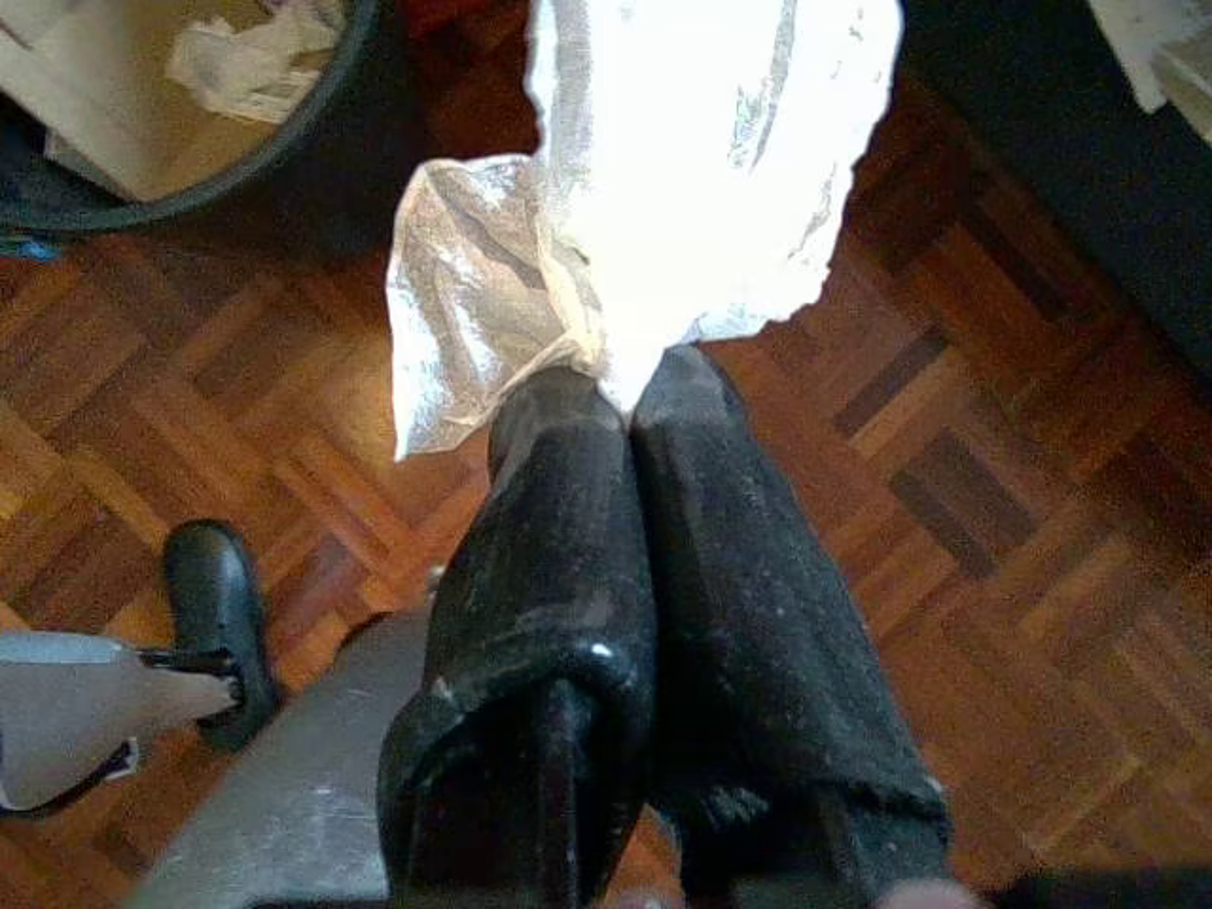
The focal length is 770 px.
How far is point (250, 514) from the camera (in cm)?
69.8
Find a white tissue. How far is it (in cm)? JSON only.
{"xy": [519, 245], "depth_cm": 10.4}
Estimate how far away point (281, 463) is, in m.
0.69
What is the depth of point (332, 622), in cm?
69.7
